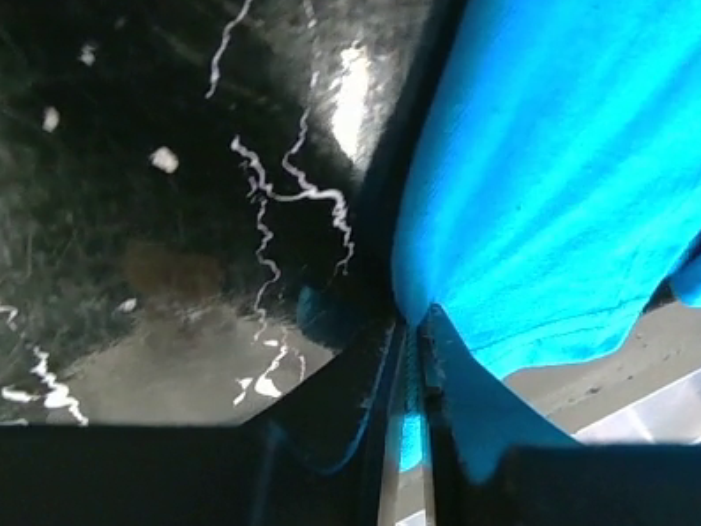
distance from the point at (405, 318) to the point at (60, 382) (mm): 65
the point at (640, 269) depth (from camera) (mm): 197
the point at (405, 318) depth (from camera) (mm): 145
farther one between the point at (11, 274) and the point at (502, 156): point at (502, 156)
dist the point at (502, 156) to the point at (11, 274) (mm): 79
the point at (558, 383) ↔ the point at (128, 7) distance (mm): 229
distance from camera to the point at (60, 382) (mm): 118
